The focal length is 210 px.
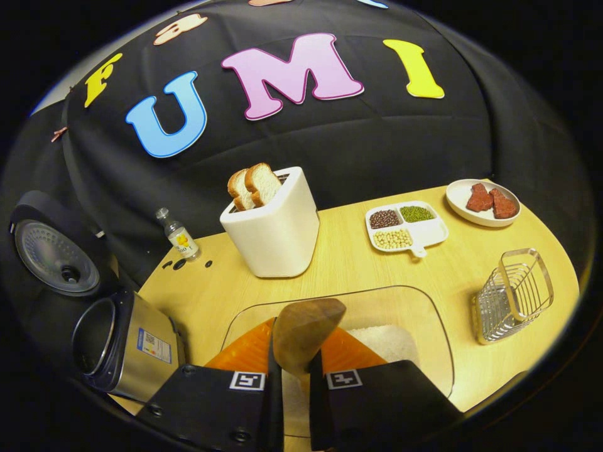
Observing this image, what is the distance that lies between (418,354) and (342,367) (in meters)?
0.181

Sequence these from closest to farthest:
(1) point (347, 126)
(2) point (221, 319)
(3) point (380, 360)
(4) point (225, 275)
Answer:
(3) point (380, 360) < (2) point (221, 319) < (4) point (225, 275) < (1) point (347, 126)

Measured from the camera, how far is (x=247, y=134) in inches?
19.74

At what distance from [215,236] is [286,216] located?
40.3cm

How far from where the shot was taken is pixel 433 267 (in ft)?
0.910

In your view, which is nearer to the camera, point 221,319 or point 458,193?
point 221,319

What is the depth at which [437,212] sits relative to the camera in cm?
38.7

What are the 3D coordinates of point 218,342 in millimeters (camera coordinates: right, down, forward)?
(-142, 228, 272)

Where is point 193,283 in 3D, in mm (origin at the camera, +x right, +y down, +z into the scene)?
(-276, 166, 442)

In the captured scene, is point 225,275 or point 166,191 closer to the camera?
point 225,275

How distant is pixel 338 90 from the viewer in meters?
0.435

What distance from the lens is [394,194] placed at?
0.617m

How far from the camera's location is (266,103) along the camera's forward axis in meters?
0.449

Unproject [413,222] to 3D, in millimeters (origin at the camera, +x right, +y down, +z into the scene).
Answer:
(234, -9, 375)

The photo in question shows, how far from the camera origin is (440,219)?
0.347 meters

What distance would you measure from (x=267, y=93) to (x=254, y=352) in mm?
601

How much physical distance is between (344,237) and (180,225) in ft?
1.470

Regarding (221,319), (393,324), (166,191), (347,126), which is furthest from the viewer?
(166,191)

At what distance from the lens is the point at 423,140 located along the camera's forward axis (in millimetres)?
519

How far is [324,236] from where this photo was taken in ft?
1.479

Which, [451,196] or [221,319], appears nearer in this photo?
[221,319]

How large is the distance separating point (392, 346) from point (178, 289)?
0.503 meters

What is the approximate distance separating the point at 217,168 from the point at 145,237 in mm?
490
